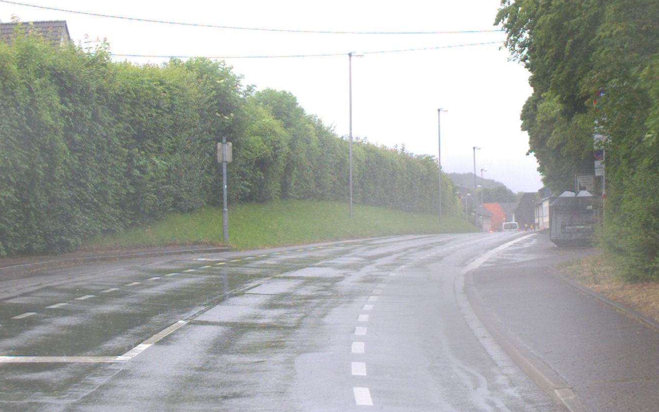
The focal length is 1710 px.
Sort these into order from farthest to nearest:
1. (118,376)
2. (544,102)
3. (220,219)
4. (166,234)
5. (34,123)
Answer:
1. (220,219)
2. (166,234)
3. (34,123)
4. (118,376)
5. (544,102)

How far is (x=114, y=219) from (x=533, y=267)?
33.2 metres

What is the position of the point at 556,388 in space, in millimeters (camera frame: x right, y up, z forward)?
(1770, -1413, 13368)

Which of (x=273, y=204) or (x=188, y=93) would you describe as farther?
(x=273, y=204)

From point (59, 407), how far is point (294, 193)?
56661 mm

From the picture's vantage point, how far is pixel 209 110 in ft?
171

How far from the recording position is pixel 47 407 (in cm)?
1214

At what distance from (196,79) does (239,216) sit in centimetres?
430

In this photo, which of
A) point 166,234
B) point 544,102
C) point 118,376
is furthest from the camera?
point 166,234

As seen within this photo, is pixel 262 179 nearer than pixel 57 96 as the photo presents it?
No

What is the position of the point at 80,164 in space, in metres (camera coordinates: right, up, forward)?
(-5.83, 0.97, 39.87)

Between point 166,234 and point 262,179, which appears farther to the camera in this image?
point 262,179

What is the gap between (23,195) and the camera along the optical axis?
3573 centimetres

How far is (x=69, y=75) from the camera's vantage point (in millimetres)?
39603

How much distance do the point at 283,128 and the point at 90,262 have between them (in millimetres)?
24271

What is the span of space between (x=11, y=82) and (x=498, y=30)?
972 inches

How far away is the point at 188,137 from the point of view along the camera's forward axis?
49181 mm

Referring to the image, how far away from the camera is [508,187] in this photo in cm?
1117

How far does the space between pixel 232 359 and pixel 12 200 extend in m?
16.4

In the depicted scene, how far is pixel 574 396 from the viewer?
1254cm

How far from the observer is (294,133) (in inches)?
2475

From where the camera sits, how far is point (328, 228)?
211 ft

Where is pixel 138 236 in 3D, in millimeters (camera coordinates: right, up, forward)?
(-5066, -801, 45213)
